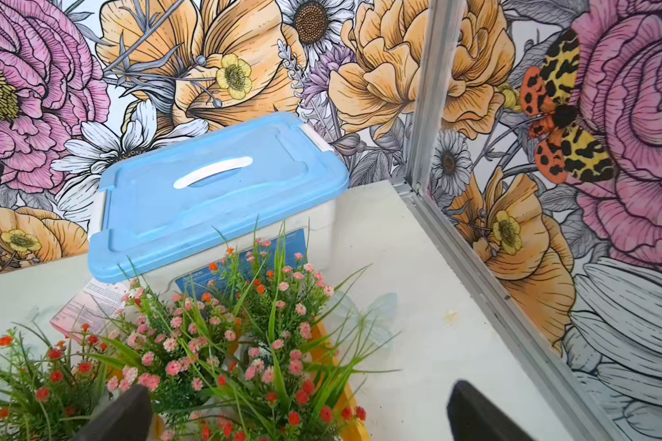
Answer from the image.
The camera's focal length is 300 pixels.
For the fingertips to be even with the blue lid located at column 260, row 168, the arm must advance 0.325 metres.
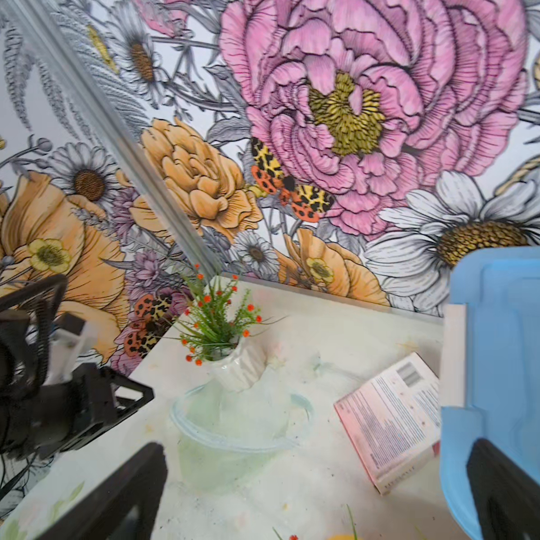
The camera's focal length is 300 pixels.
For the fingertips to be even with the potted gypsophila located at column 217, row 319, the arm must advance 0.339 metres.
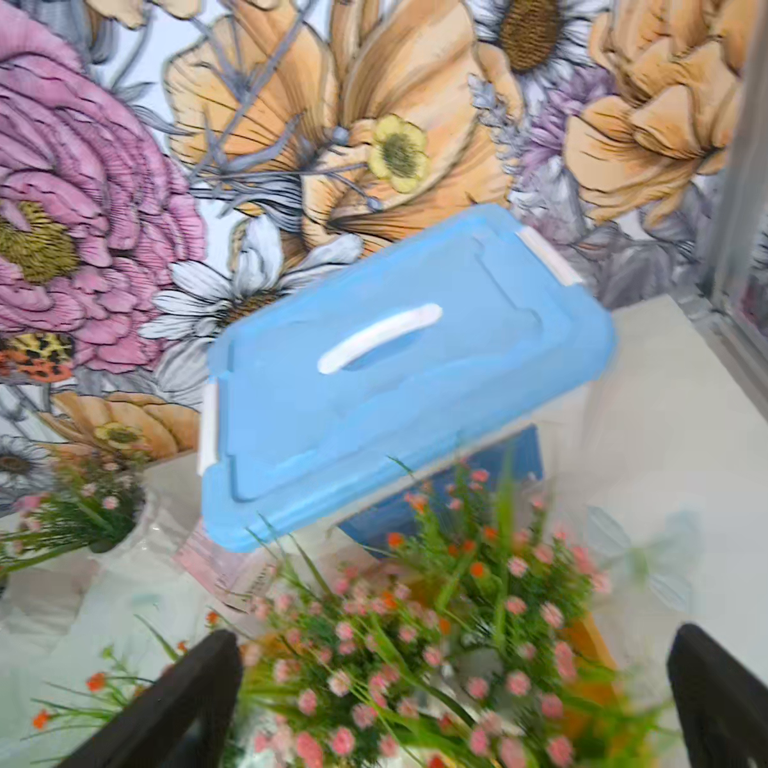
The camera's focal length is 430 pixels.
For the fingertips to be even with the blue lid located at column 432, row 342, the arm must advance 0.256 metres.
